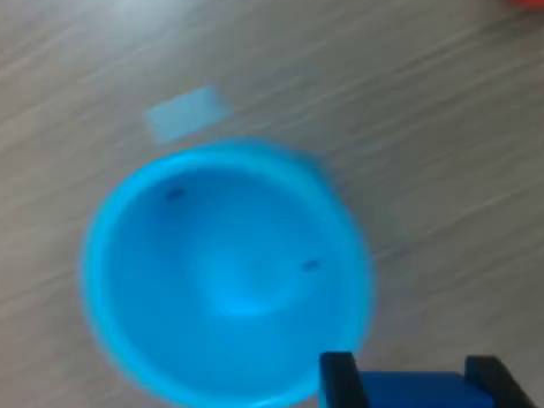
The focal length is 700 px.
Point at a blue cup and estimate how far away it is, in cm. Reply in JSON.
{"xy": [226, 265], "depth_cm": 31.8}
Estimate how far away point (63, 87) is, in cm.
31.2
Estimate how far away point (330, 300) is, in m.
0.29
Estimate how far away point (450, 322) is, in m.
0.32
